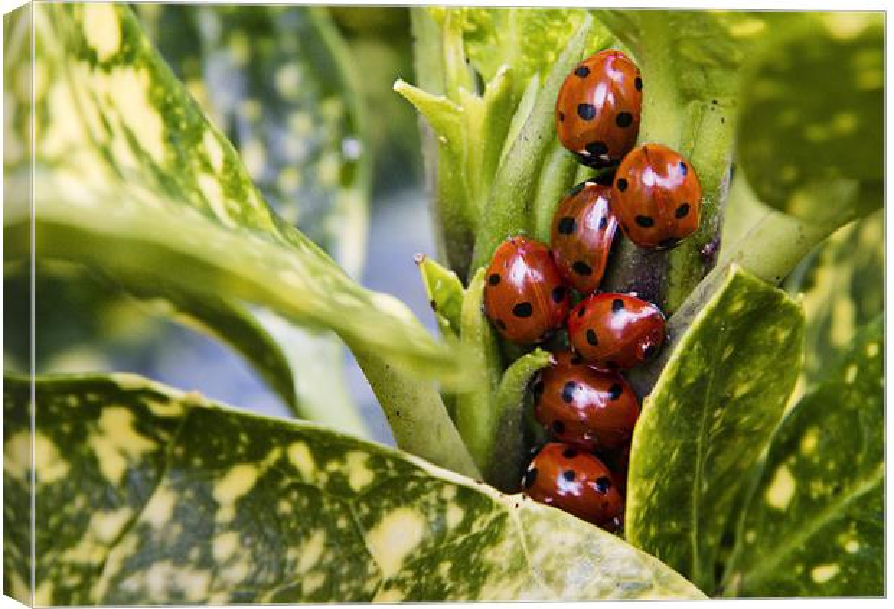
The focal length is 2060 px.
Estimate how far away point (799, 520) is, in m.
0.126
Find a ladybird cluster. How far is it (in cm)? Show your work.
Position in the image: (576, 293)
Edge pixels: (567, 510), (619, 51)
Span in the image = sqrt((619 - 567)^2 + (510 - 51)^2) = 462 px
Actual span ≈ 2.7 cm
Distance from the camera = focal length * actual span / span in the image = 2060 * 2.7 / 462 = 12.0 cm
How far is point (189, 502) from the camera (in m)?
0.119
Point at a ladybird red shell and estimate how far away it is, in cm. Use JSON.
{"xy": [600, 108], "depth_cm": 11.9}
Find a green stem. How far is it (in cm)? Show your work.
Position in the image: (753, 257)
Edge pixels: (627, 378), (839, 218)
Span in the image = sqrt((839 - 627)^2 + (378 - 218)^2) = 266 px
Actual span ≈ 1.5 cm
Distance from the camera = focal length * actual span / span in the image = 2060 * 1.5 / 266 = 11.6 cm
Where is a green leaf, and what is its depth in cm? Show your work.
Position in the image: (710, 423)
Edge pixels: (661, 559), (762, 282)
Span in the image = sqrt((762 - 661)^2 + (559 - 282)^2) = 295 px
Actual span ≈ 1.7 cm
Distance from the camera = focal length * actual span / span in the image = 2060 * 1.7 / 295 = 11.9 cm
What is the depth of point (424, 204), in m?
0.128
